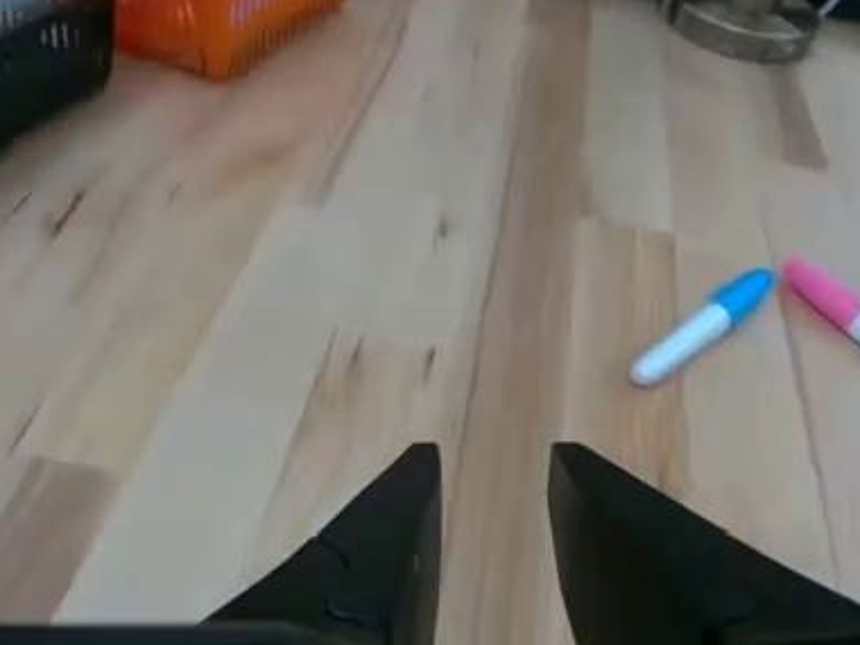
**Question:** Along the approach direction, how far is the orange bin at (207, 26) past the fingertips? I need it in cm. Roughly is fine.
**Answer:** 30 cm.

**Question:** At what distance from the camera does the blue cap appear? I need it in cm. Roughly is fine.
**Answer:** 29 cm.

**Question:** how do i move the hand so it points straight at the orange bin at (207, 26), left/right and up/down
I need it in cm. Roughly is fine.
**Answer:** Left by 12 cm; up by 8 cm.

**Question:** Does the blue cap appear on the left or right relative to the tool tip?
**Answer:** Right.

